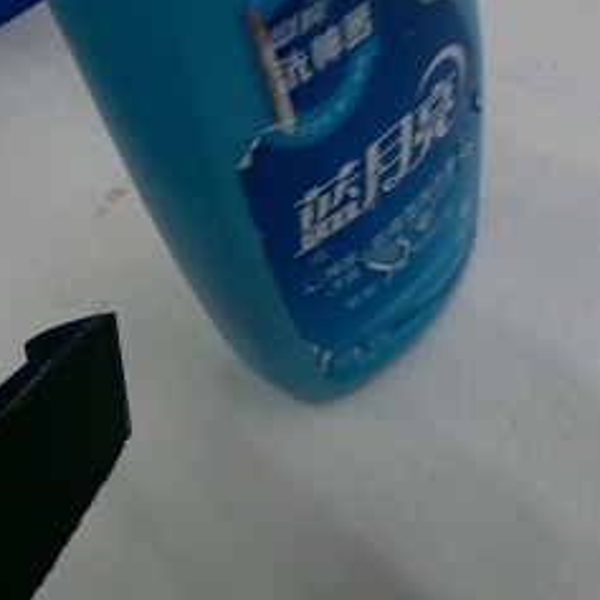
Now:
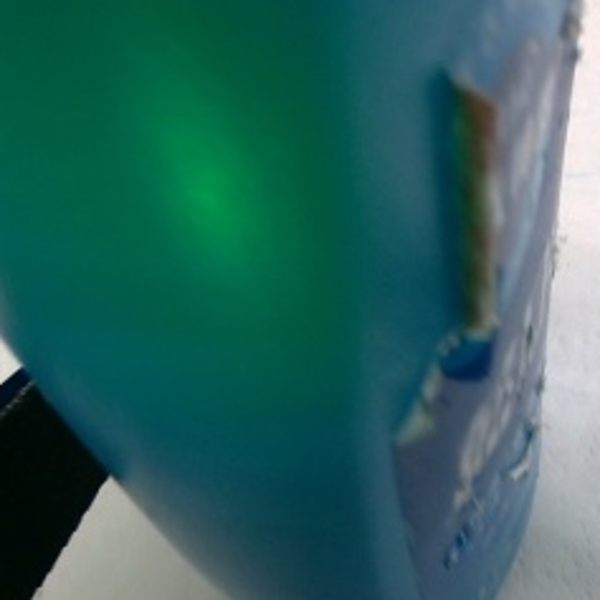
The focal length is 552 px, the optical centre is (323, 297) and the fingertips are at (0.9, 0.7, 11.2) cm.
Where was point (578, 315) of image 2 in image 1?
[537, 217]
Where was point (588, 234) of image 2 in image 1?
[584, 156]
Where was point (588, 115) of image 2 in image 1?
out of view
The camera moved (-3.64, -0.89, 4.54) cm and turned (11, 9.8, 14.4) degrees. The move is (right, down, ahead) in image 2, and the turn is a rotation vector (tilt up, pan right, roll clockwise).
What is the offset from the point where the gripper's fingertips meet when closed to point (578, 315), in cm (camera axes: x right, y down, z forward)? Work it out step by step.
Same point in image 1: (537, 217)
Lens distortion: small
Corrected for the turn = (537, 217) rotated by (-11, -9.8, -14.4) degrees = (421, 288)
Shift in x = 421 - 578 = -157 px
Pixels from centre = 421 - 323 = 98 px
Depth = (focal length * move right - pixels from centre * move ahead) / shift = (552 * (-3.64) - 98 * 4.54) / (-157) = (-2009.28 - 444.92) / (-157) = -2454.2 / (-157) = 15.6 cm
Right of the camera = (x - centre x) * depth / focal length = (578 - 323) * 15.6 / 552 = 7.2 cm
Down from the camera = (y - centre y) * depth / focal length = (315 - 297) * 15.6 / 552 = 0.5 cm
Offset = (right, down, depth) - fingertips = (7.2, 0.5, 15.6) - (0.9, 0.7, 11.2) = (6.3, -0.2, 4.4) cm
Between the fingers? no
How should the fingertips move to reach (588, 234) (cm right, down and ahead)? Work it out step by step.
Same point in image 1: (584, 156)
Lens distortion: small
Corrected for the turn = (584, 156) rotated by (-11, -9.8, -14.4) degrees = (444, 226)
Shift in x = 444 - 588 = -144 px
Pixels from centre = 444 - 323 = 121 px
Depth = (focal length * move right - pixels from centre * move ahead) / shift = (552 * (-3.64) - 121 * 4.54) / (-144) = (-2009.28 - 549.34) / (-144) = -2558.62 / (-144) = 17.8 cm
Right of the camera = (x - centre x) * depth / focal length = (588 - 323) * 17.8 / 552 = 8.5 cm
Down from the camera = (y - centre y) * depth / focal length = (234 - 297) * 17.8 / 552 = -2.0 cm
Offset = (right, down, depth) - fingertips = (8.5, -2.0, 17.8) - (0.9, 0.7, 11.2) = (7.6, -2.7, 6.6) cm
Between the fingers? no
